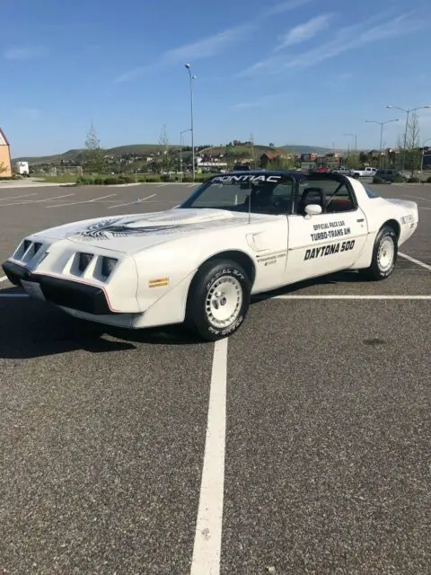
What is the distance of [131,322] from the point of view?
12.1 ft

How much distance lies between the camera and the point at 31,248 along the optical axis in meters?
4.32

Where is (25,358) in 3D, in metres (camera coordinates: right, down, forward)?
(-1.52, 0.56, 3.88)

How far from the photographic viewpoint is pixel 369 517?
2.15m

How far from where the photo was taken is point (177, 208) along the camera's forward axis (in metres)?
5.67

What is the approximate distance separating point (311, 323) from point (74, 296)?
7.45 ft

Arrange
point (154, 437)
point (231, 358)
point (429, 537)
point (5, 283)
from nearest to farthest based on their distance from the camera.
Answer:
point (429, 537) → point (154, 437) → point (231, 358) → point (5, 283)

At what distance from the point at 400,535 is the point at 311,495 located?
0.41 meters

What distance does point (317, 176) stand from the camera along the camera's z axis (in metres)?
5.58

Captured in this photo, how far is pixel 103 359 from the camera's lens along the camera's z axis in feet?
12.6

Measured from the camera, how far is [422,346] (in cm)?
409

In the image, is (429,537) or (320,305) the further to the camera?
(320,305)

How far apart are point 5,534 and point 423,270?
643 cm

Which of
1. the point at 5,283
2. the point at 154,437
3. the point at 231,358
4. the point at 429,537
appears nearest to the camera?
the point at 429,537

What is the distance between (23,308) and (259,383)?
3.00 m

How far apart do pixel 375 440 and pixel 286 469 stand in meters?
0.60

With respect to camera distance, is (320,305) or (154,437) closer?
(154,437)

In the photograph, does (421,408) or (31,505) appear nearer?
(31,505)

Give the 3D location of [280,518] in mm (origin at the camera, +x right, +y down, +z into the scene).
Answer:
(287, 1019, 2143)

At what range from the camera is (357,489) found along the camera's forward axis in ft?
7.66

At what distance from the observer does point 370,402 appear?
3150mm

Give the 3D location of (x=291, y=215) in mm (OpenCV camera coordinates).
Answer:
(771, -734, 4938)

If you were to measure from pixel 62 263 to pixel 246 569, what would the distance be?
2.70 metres
